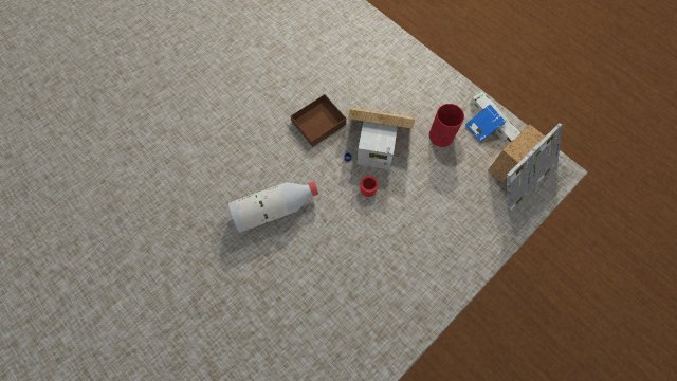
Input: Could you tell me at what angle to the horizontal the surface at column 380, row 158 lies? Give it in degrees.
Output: 90
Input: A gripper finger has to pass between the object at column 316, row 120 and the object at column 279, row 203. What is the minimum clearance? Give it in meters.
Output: 0.102
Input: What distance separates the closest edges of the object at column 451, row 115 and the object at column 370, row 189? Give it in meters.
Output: 0.172
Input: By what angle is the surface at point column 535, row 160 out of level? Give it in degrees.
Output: 64
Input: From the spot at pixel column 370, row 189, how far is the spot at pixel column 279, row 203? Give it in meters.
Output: 0.195
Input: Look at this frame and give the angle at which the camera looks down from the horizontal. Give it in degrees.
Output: 68
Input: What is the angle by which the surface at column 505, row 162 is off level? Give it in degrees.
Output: 90
